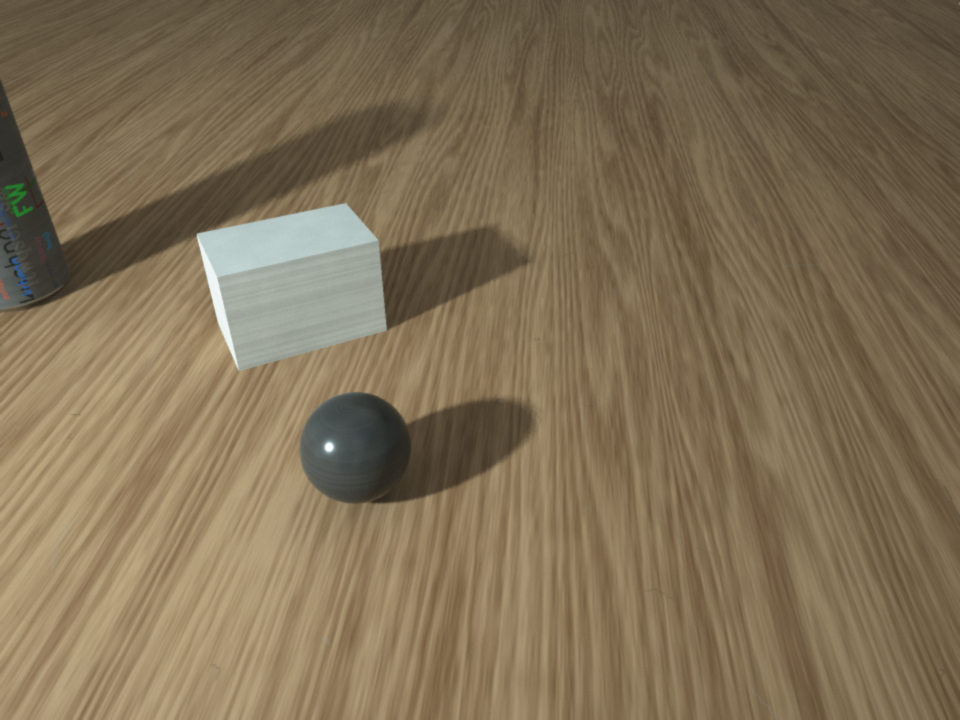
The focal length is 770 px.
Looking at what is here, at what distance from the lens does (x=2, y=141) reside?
1.152 feet

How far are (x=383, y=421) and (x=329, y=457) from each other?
0.071 ft

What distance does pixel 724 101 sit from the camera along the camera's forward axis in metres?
0.655

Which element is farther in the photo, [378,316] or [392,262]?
[392,262]

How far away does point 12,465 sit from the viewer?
298mm

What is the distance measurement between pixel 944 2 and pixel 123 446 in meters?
1.103

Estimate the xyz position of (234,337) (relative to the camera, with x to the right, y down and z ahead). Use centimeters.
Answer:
(-10.8, -1.0, 33.6)

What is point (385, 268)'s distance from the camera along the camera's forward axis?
422 millimetres

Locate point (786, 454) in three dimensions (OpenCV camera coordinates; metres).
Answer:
(0.120, 0.037, 0.301)

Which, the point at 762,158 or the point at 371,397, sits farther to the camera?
the point at 762,158

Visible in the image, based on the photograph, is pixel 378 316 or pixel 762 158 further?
pixel 762 158

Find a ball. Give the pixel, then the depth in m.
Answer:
(355,447), 0.256 m

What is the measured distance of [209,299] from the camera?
0.397 m

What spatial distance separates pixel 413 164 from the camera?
544mm

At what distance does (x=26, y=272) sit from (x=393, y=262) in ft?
0.600

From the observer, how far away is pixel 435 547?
0.264 meters

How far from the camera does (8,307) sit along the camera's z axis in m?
0.382

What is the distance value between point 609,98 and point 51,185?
440 millimetres
